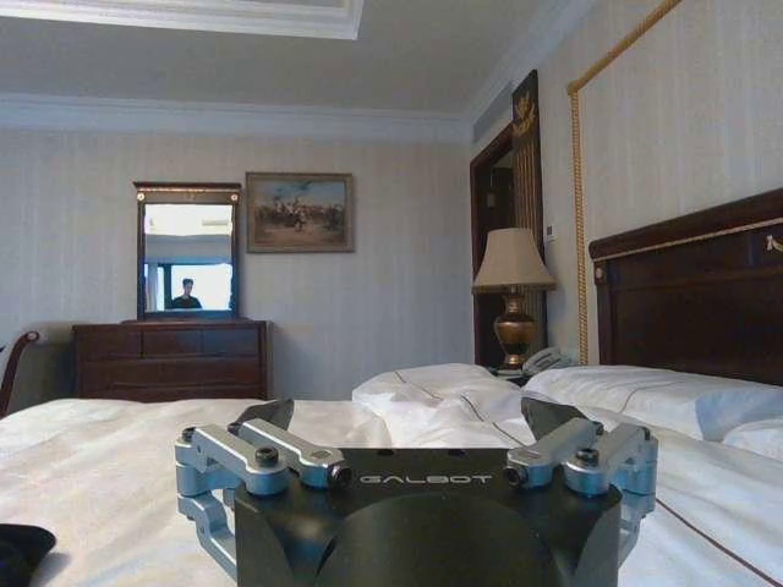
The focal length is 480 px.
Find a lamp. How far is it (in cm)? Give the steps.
Pixel: (512, 268)
Edge pixels: (494, 230), (532, 339)
Size in pixels = √((532 - 494)² + (339 - 230)²) = 115 px
Actual size ≈ 59.8 cm
Distance from the camera = focal length · actual size / size in pixels = 480 · 59.8 / 115 = 249.6 cm
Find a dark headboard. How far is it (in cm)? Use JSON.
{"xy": [689, 286], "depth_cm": 157.8}
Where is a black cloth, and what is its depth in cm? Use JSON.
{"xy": [180, 302], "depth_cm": 343.7}
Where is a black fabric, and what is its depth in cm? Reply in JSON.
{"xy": [26, 544], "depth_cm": 51.8}
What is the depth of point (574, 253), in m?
2.334
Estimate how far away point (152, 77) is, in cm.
313.5
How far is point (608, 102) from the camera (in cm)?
206.0
